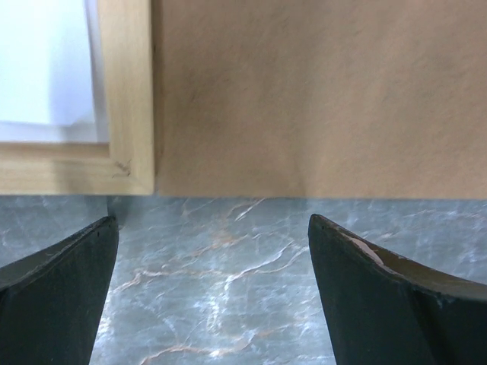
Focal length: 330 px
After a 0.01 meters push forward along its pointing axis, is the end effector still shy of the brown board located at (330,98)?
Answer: Yes
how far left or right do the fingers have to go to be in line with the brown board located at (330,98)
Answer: 0.048 meters to the right
